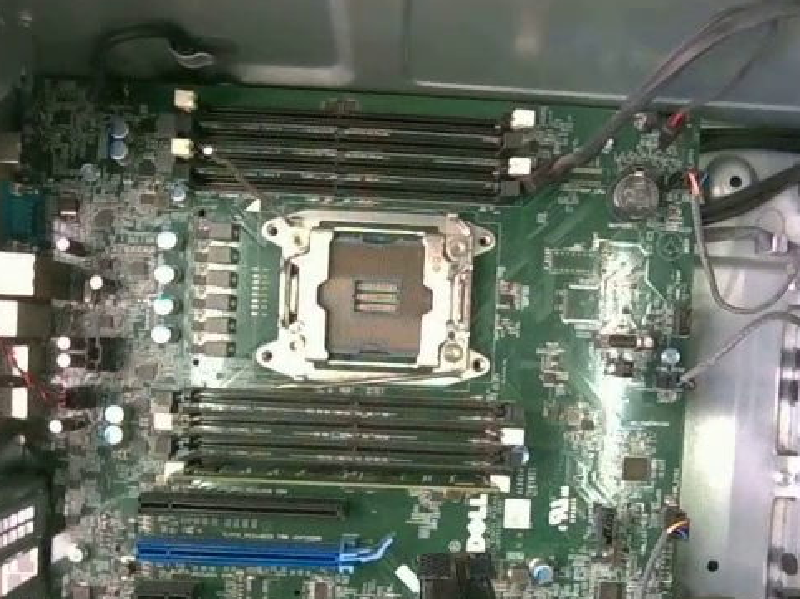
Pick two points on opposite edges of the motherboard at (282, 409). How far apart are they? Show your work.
Physical size ≈ 27.5 cm
Endpoints: (57, 402), (682, 422)
Size in the image = √((682 − 57)² + (422 − 402)²) = 625 px
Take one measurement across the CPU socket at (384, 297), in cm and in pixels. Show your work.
Physical size ≈ 8.4 cm
Endpoints: (279, 295), (470, 300)
Size in the image = √((470 − 279)² + (300 − 295)²) = 191 px
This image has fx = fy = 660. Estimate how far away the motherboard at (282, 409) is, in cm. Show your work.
Distance from the camera = focal length × physical size ÷ size in the image = 660 × 27.5 ÷ 625 = 29.0 cm
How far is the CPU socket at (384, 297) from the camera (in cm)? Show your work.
Distance from the camera = focal length × physical size ÷ size in the image = 660 × 8.4 ÷ 191 = 29.0 cm
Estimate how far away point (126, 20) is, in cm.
24.2
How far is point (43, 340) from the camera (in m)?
0.285
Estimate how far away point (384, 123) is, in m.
0.287
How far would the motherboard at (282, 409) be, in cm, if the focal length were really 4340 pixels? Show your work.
Distance from the camera = focal length × physical size ÷ size in the image = 4340 × 27.5 ÷ 625 = 191.0 cm
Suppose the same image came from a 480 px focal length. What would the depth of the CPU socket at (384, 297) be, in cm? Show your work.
Distance from the camera = focal length × physical size ÷ size in the image = 480 × 8.4 ÷ 191 = 21.1 cm
